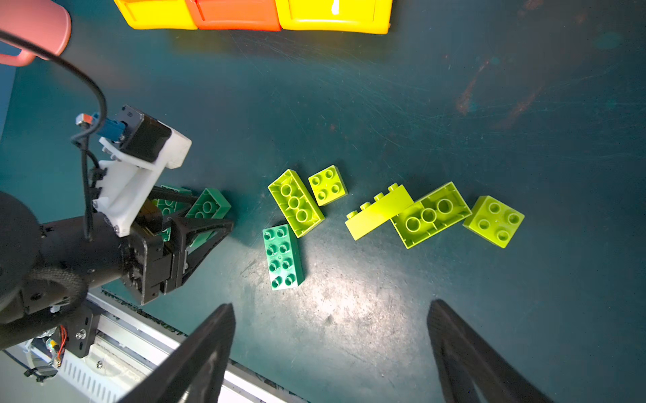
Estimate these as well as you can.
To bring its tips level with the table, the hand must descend 0.159 metres.
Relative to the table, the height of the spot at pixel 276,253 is 0.019 metres.
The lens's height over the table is 0.254 metres.
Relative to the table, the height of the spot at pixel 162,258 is 0.094 metres.
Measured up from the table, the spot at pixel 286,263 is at 0.017 metres.
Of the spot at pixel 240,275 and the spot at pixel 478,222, the spot at pixel 240,275 is lower.
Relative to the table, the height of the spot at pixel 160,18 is 0.036 metres.
